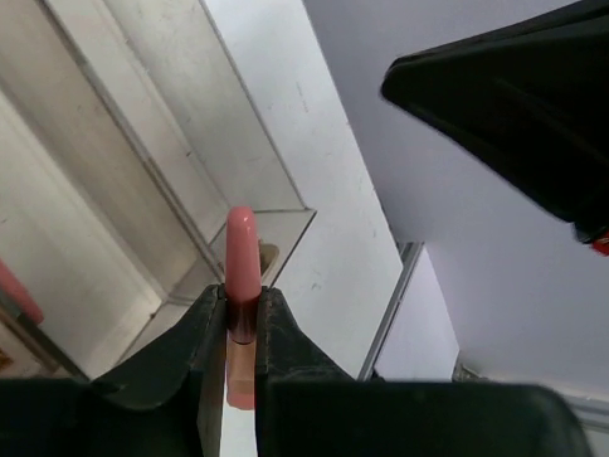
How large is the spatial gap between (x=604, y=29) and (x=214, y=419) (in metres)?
0.151

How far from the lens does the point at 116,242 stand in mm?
258

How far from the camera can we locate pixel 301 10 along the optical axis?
0.412 m

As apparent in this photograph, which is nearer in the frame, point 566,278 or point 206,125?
point 206,125

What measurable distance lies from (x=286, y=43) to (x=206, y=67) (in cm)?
15.3

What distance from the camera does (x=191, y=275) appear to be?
30.0cm

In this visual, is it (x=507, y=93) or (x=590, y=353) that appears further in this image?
(x=590, y=353)

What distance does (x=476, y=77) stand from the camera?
16.6 centimetres

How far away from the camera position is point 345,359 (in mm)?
475

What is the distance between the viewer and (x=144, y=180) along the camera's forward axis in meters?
0.274

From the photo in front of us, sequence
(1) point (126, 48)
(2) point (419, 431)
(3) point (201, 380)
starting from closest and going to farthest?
(2) point (419, 431) → (3) point (201, 380) → (1) point (126, 48)

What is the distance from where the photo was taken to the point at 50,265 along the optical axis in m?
0.227

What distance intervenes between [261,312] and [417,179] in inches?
18.71

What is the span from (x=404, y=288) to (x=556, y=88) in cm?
44.7

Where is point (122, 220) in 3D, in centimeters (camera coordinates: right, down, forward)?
(-9.9, -0.4, 26.2)

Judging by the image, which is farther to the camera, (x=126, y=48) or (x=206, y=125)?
(x=206, y=125)

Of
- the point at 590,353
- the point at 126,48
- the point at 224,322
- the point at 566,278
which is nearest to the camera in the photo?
the point at 224,322

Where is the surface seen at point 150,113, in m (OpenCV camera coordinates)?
(-0.089, -0.066, 0.278)

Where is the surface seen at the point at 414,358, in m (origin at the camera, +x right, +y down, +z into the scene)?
(0.135, 0.160, 0.616)

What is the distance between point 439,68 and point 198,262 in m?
0.194

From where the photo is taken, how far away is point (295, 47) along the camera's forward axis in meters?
0.404

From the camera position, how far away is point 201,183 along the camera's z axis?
31.3 centimetres

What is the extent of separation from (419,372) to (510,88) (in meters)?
0.528
